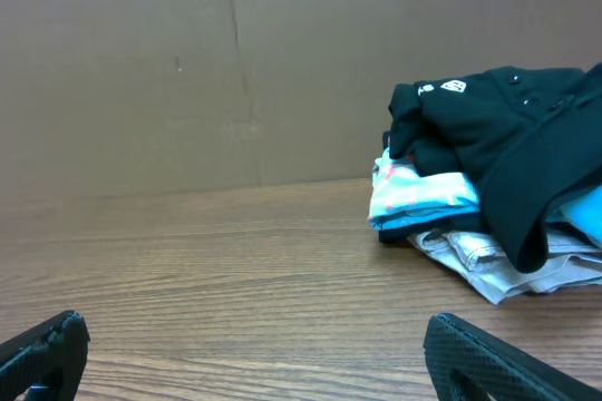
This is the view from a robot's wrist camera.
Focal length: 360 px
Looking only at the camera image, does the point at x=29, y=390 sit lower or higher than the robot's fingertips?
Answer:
lower
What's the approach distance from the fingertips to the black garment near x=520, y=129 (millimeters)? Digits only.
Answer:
220
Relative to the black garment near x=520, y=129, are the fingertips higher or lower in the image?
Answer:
lower
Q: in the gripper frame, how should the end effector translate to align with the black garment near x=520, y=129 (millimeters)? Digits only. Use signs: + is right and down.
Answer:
215, -1
